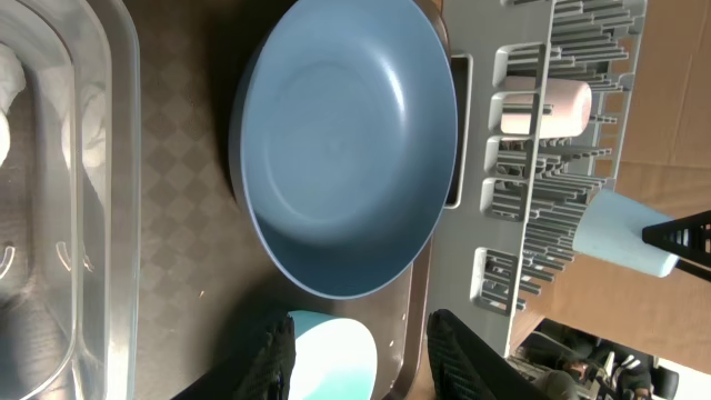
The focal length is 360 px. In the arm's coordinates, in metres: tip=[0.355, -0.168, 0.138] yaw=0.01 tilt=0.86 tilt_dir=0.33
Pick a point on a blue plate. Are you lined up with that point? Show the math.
Blue plate: at (347, 143)
Going straight down, the gripper lands at: (152, 222)
Offset right in the picture ~ 0.141 m
Offset up in the picture ~ 0.037 m
Picture right, in the arm's axes = (cos(yaw), sin(yaw)) = (cos(0.01), sin(0.01)) = (1.000, 0.010)
Picture up, in the arm's axes = (-sin(yaw), cos(yaw)) = (-0.010, 1.000)
Move = offset right * picture right + offset up * picture up = 0.141 * (1.000, 0.010) + 0.037 * (-0.010, 1.000) = (0.141, 0.038) m
Target = tip + move = (0.355, -0.168) + (0.141, 0.038) = (0.496, -0.130) m
Distance to move = sqrt(0.141**2 + 0.038**2) = 0.146 m
Lined up (within 0.02 m)? 0.146 >= 0.02, so no
